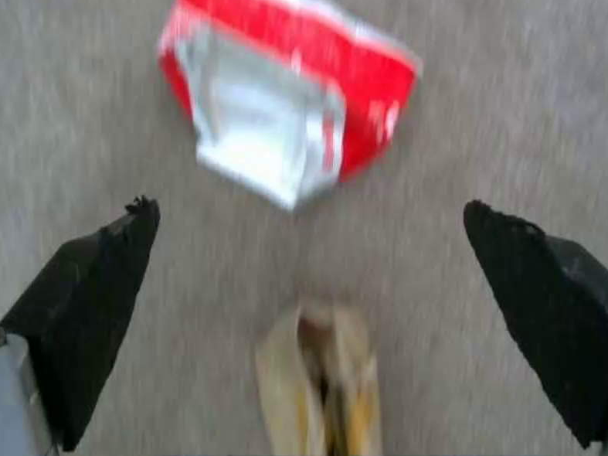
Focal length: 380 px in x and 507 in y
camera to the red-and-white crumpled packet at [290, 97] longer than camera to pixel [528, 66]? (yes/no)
No.

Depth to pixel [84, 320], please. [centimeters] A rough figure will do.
The camera sees pixel [84, 320] at a depth of 8 cm.

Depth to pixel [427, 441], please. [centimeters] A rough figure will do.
The camera is separated from pixel [427, 441] by 23 cm.

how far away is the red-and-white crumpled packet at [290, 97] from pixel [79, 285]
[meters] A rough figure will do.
The estimated distance from the red-and-white crumpled packet at [290, 97] to pixel [79, 285] is 0.16 m.

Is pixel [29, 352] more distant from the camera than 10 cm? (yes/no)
No.

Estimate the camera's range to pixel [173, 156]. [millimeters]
The distance from the camera to pixel [173, 156] is 235 mm.

